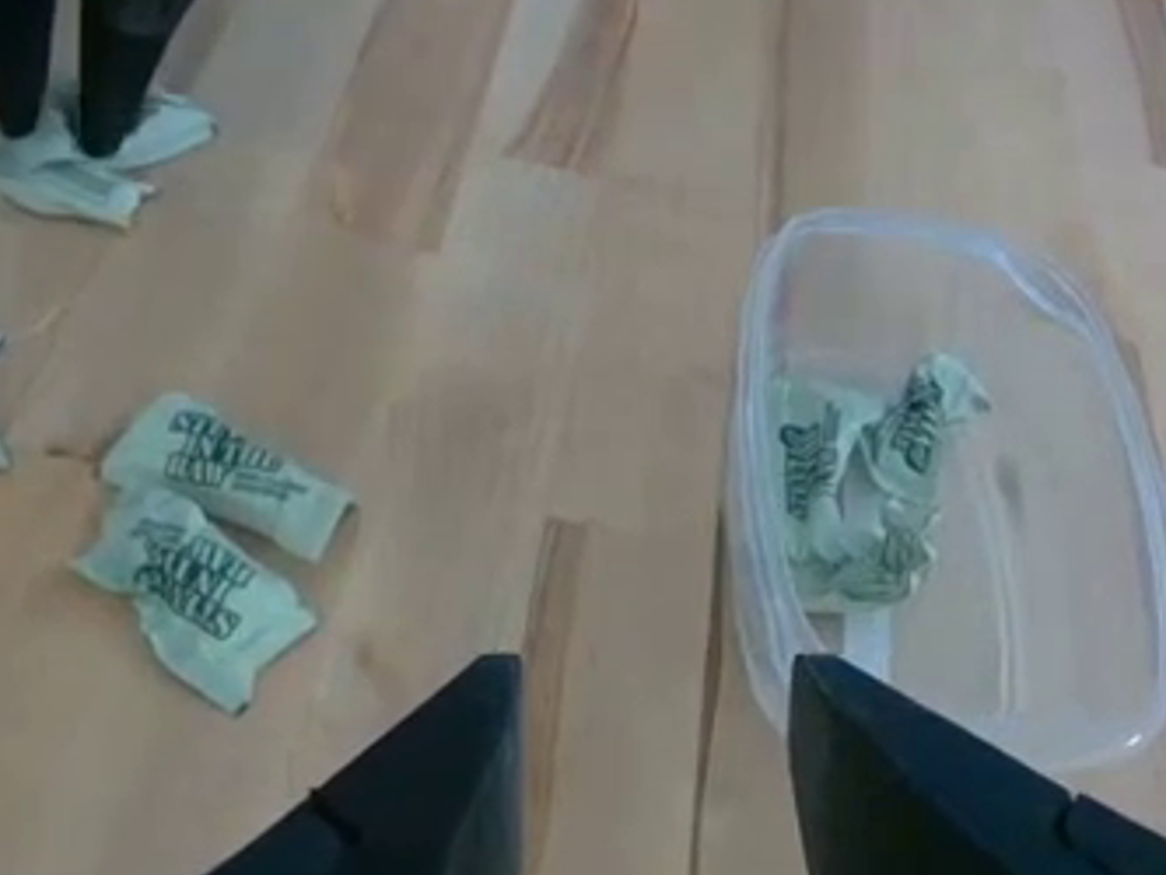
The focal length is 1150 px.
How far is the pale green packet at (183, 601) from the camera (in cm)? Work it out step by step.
Physical size ≈ 2.7 cm
Endpoints: (148, 643), (232, 544)
Apparent size = sqrt((232 - 148)^2 + (643 - 544)^2) = 130 px
Depth = focal length * physical size / apparent size = 1150 * 2.7 / 130 = 23.9 cm
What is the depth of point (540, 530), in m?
0.281
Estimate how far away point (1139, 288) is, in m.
0.371
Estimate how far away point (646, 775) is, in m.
0.251
